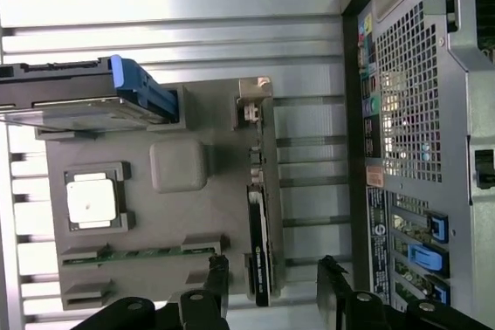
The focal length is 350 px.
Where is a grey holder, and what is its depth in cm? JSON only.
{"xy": [179, 168], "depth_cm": 18.8}
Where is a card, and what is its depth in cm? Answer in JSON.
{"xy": [259, 247], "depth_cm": 25.8}
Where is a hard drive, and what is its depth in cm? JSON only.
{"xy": [77, 106], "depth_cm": 18.3}
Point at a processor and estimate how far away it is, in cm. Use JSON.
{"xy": [94, 202], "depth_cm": 31.1}
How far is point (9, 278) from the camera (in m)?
0.333
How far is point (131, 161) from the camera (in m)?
0.326
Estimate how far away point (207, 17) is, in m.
0.331
